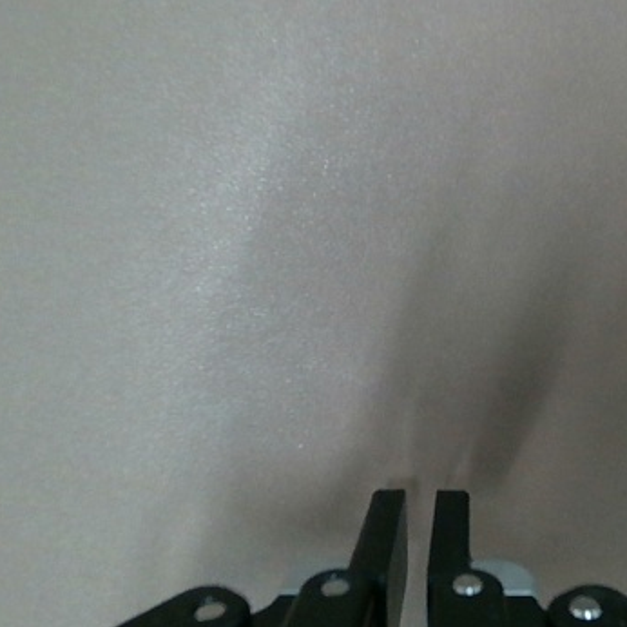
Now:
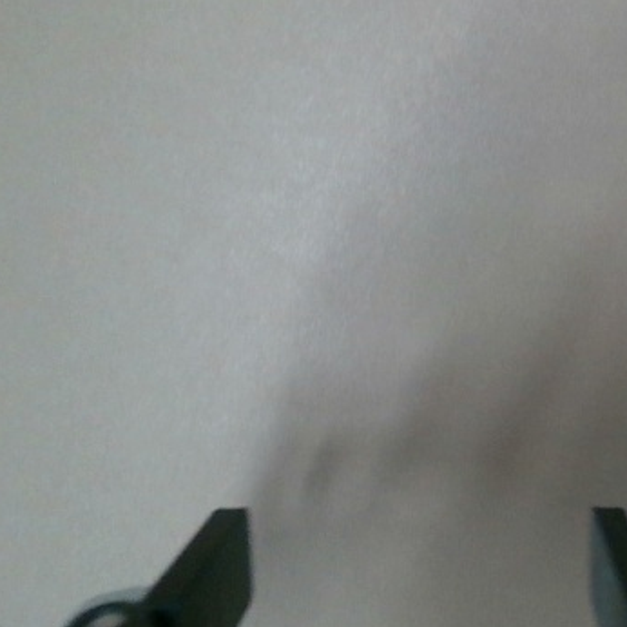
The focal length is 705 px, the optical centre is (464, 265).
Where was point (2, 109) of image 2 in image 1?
out of view
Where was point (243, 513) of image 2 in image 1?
on the gripper
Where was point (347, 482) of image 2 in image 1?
out of view
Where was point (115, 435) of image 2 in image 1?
out of view
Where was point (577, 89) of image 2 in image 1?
[418, 208]
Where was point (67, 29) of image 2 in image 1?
out of view
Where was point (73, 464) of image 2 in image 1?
out of view
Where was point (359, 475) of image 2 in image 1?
out of view
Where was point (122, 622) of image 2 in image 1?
on the gripper
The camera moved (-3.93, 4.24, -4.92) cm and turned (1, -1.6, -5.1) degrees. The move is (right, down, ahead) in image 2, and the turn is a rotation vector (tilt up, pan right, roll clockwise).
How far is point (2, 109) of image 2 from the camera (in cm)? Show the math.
Match in image 1: out of view, so can't triangulate
Depth by eye ≈ 20.3 cm
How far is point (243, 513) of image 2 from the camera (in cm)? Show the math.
Match in image 1: it moves with the camera, so can't triangulate
Depth by eye ≈ 15.4 cm
